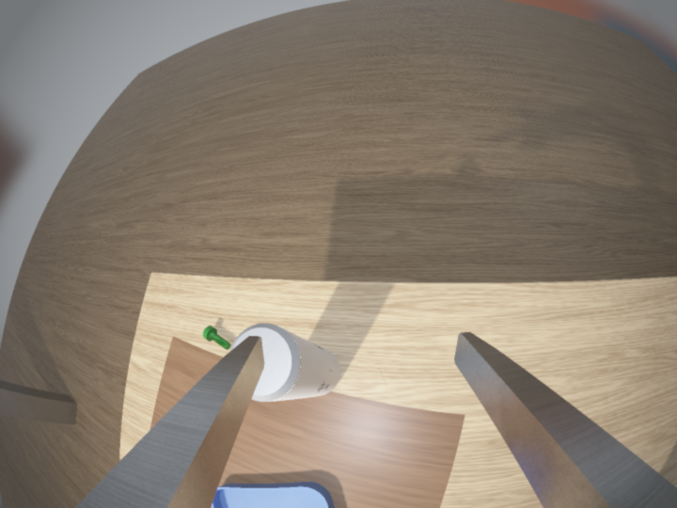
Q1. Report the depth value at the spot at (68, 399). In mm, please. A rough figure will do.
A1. 1069 mm

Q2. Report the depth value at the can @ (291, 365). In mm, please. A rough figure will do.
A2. 164 mm

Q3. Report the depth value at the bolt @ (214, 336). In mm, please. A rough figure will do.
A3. 314 mm

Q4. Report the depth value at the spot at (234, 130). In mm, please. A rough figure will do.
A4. 1737 mm

